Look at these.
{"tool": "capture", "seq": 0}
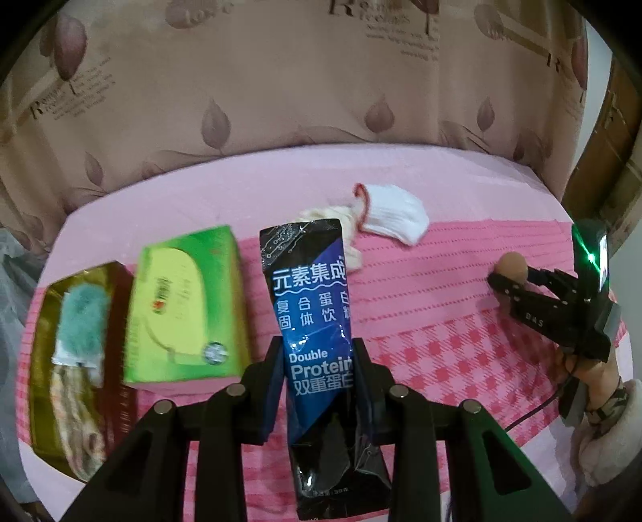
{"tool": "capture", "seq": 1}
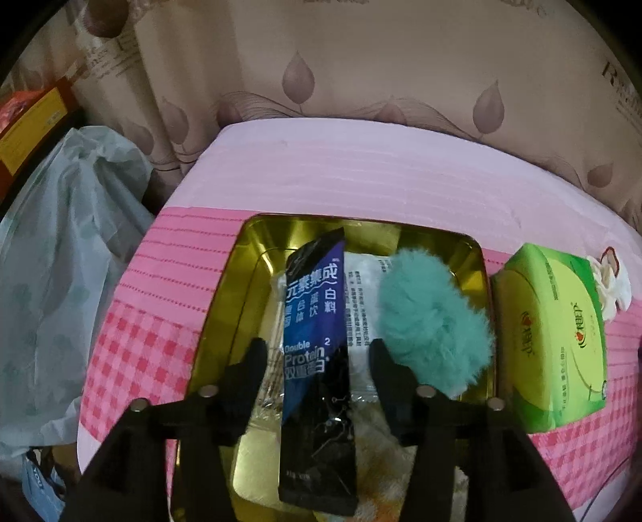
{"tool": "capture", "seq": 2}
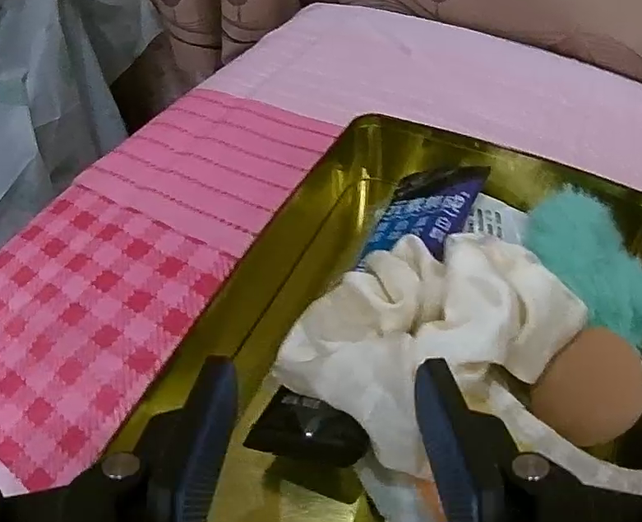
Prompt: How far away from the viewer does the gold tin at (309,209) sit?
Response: 24.7 cm

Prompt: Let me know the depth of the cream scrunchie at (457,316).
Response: 15.2 cm

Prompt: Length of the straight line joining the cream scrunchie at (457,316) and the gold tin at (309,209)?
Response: 11.5 cm

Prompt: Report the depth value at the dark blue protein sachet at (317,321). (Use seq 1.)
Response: 13.1 cm

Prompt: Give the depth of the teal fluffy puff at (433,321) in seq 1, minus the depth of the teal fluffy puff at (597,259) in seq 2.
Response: -6.7 cm

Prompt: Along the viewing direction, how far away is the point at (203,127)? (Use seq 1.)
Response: 34.0 cm

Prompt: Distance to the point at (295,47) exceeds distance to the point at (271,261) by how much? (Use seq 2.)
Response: 20.7 cm

